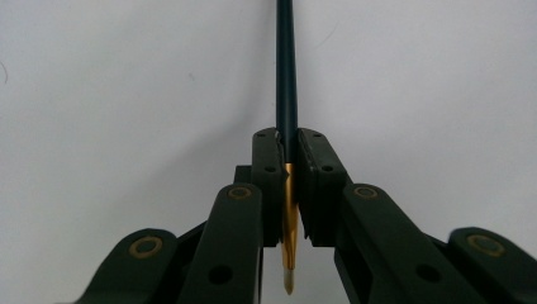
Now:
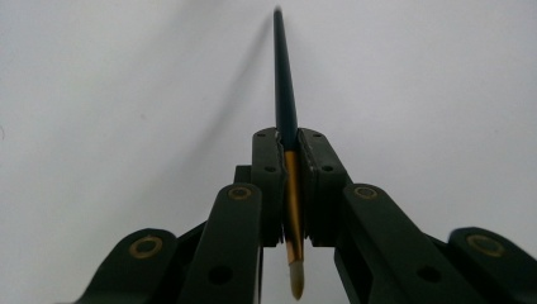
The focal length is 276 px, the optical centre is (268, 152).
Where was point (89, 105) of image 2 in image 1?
[120, 54]
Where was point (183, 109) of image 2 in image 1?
[242, 73]
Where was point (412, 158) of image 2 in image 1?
[525, 173]
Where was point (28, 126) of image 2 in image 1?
[40, 71]
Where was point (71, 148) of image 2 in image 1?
[93, 108]
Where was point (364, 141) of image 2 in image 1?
[468, 143]
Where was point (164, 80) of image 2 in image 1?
[222, 31]
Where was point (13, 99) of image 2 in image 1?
[22, 33]
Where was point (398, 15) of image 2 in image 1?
out of view
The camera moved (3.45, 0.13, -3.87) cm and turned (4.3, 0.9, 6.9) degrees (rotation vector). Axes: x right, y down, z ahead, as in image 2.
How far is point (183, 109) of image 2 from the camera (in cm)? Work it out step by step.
Same point in image 1: (242, 73)
Lens distortion: small
Without the rotation = (242, 73) rotated by (-4.3, -0.9, -6.9) degrees = (230, 99)
Parallax in x = 230 - 183 = 47 px
Pixels from centre = 230 - 268 = -38 px
Depth = (focal length * move right - pixels from centre * move ahead) / parallax = (276 * 3.45 - (-38) * (-3.87)) / 47 = (952.2 - 147.06) / 47 = 805.14 / 47 = 17.1 cm
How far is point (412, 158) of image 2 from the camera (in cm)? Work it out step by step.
Same point in image 1: (525, 173)
Lens distortion: small
Without the rotation = (525, 173) rotated by (-4.3, -0.9, -6.9) degrees = (520, 163)
Parallax in x = 520 - 412 = 108 px
Pixels from centre = 520 - 268 = 252 px
Depth = (focal length * move right - pixels from centre * move ahead) / parallax = (276 * 3.45 - 252 * (-3.87)) / 108 = (952.2 - (-975.24)) / 108 = 1927.44 / 108 = 17.8 cm
